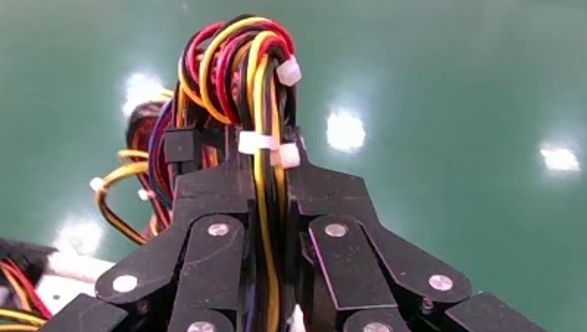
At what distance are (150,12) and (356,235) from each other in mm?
2784

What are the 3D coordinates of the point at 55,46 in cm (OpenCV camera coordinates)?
(-93.6, -47.0, 241.5)

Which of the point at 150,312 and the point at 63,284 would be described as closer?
the point at 150,312

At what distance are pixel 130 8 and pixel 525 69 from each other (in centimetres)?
170.1

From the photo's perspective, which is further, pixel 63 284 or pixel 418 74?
pixel 418 74

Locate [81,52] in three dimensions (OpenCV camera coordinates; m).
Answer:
(-0.825, -0.443, 2.408)

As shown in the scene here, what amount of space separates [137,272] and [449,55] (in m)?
2.801

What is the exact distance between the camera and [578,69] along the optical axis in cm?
283.2

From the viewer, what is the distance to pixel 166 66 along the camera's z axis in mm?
2426

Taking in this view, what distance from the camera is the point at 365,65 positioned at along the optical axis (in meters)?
2.617

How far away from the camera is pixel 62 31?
8.203 ft

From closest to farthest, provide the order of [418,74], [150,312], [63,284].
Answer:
[150,312]
[63,284]
[418,74]

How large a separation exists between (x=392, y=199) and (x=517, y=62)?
1.153 meters

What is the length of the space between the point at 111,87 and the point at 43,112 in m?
0.274

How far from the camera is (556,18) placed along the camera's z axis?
10.592ft

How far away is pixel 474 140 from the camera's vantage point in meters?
2.311

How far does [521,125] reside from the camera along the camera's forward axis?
2.428m

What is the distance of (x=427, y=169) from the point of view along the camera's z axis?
214.7 cm

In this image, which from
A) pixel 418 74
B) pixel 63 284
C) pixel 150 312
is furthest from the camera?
pixel 418 74

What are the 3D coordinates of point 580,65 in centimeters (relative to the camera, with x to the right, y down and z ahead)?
(121.3, -43.4, 286.7)

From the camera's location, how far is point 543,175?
7.254 feet

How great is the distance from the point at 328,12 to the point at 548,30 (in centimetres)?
102.6
